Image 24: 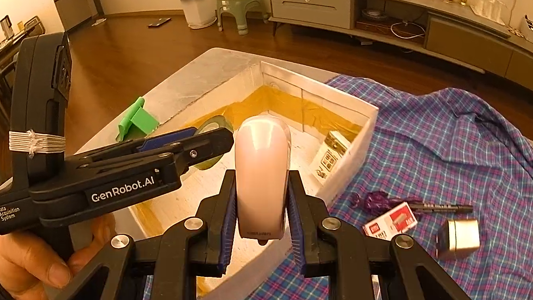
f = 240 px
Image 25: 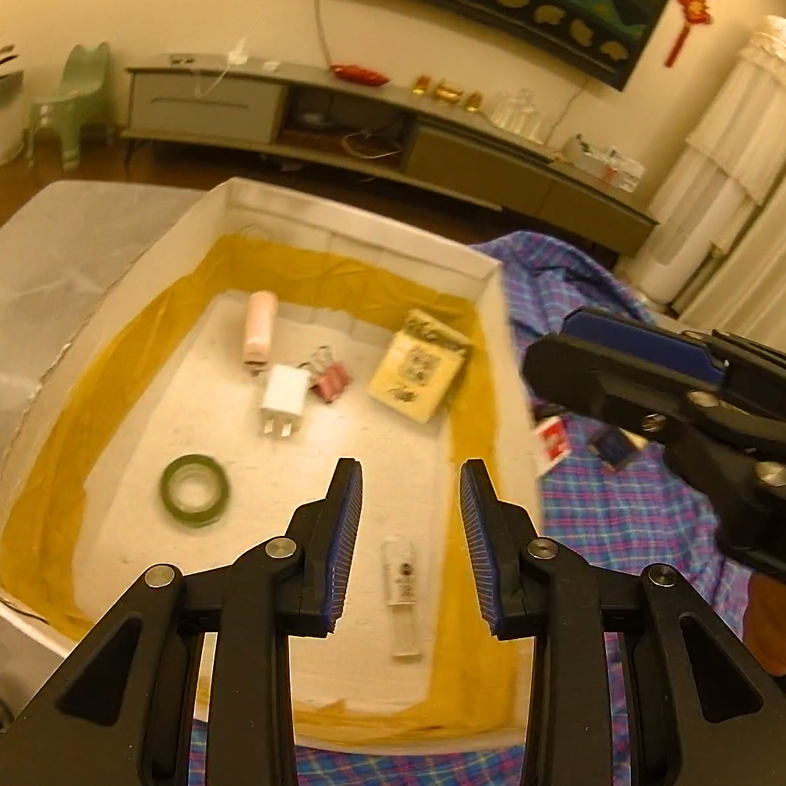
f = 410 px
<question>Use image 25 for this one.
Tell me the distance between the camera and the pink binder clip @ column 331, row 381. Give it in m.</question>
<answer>The camera sees the pink binder clip @ column 331, row 381 at a depth of 0.317 meters.</answer>
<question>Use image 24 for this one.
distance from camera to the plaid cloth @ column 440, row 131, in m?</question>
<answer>The plaid cloth @ column 440, row 131 is at a depth of 0.395 meters.</answer>
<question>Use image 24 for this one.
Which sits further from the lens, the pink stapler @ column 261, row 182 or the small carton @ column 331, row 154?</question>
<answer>Ranking the small carton @ column 331, row 154 and the pink stapler @ column 261, row 182 by depth, the farther comes out as the small carton.</answer>
